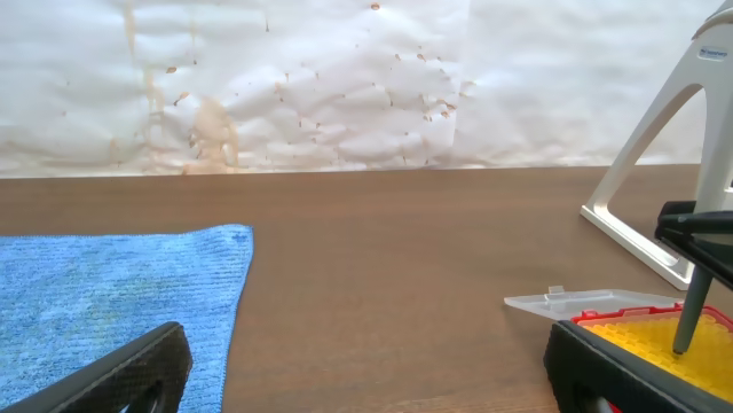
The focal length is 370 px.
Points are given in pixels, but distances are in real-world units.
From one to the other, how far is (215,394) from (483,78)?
1.850 ft

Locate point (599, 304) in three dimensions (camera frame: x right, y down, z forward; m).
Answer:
(0.234, 0.094, 0.358)

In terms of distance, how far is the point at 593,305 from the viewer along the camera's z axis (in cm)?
35.5

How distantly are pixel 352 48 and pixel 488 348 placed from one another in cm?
43.8

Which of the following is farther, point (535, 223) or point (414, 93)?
point (414, 93)

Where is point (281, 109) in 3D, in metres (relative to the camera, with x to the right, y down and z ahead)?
(-0.118, -0.149, 0.566)

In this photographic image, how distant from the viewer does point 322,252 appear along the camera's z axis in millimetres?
420

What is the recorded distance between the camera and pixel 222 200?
0.52m

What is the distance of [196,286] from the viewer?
357 mm

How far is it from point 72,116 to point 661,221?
679 millimetres

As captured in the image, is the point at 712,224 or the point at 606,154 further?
the point at 606,154

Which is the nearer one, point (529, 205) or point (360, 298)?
point (360, 298)

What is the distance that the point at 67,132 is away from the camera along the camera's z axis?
21.02 inches

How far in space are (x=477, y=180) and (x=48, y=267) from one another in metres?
0.57

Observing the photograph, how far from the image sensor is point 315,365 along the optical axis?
289mm

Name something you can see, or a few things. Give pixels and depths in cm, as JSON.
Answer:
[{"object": "red tip box", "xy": [657, 336], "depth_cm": 26.2}]

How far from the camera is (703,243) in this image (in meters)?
0.21

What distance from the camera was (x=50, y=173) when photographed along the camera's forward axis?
55.6cm
